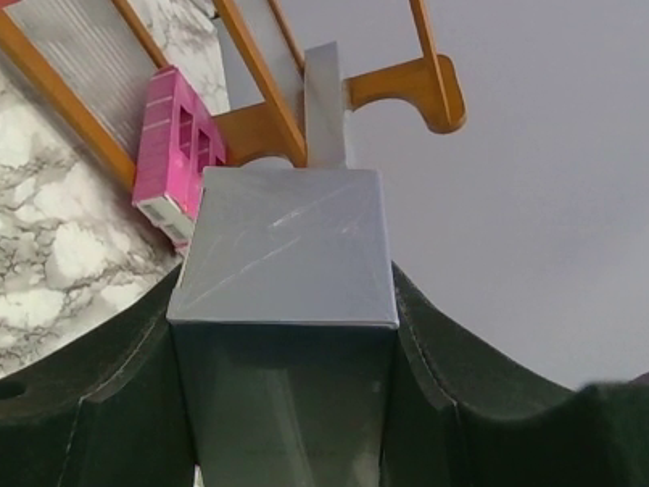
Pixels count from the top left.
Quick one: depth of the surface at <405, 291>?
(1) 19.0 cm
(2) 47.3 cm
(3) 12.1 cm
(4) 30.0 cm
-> 3
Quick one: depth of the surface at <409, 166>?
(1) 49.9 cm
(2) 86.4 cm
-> 2
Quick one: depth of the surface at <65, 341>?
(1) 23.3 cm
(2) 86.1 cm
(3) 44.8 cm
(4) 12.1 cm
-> 3
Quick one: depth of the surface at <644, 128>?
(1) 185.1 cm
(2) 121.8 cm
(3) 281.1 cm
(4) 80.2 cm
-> 4
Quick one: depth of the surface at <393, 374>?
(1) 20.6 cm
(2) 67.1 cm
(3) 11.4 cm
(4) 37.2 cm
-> 3
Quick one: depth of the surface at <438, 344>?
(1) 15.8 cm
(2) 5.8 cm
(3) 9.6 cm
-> 3
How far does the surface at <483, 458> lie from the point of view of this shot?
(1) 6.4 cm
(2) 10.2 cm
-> 1
